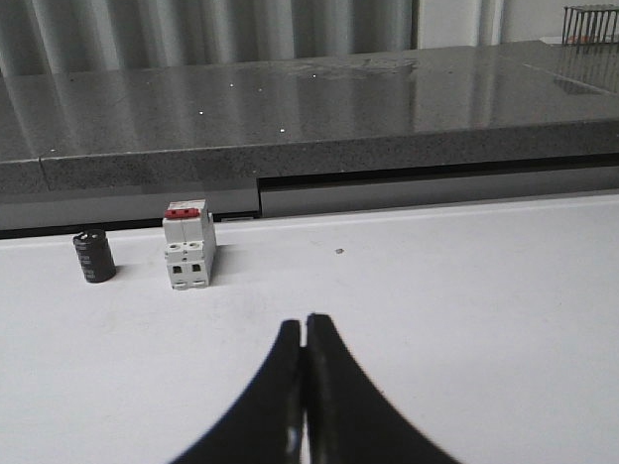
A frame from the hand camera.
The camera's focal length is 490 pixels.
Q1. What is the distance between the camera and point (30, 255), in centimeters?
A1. Roughly 54.9cm.

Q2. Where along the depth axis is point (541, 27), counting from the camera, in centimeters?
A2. Point (541, 27) sits about 105.1cm away.

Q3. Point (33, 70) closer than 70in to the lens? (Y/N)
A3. Y.

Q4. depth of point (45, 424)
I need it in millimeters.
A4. Somewhere near 336mm.

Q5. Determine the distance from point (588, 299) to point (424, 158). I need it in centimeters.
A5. About 22.0cm apart.

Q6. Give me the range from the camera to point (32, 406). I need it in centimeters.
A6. Close to 35.0cm.

